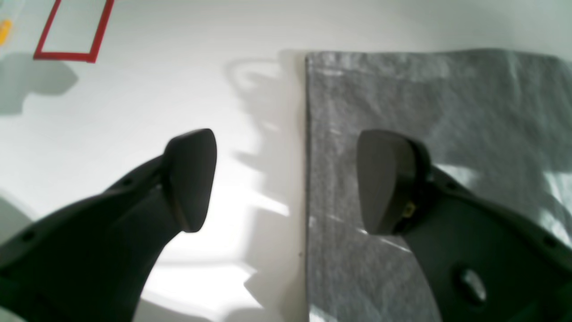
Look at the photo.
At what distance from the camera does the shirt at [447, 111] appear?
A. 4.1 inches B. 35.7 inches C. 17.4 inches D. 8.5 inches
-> D.
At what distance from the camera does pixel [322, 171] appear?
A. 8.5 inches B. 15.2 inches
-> A.
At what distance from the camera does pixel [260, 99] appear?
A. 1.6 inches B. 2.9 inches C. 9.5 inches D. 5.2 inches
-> C.
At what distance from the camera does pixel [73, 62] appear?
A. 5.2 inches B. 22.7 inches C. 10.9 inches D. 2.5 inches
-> C.
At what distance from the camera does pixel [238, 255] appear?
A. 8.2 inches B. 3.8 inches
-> A.
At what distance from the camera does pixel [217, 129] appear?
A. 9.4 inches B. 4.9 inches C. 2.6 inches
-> A.
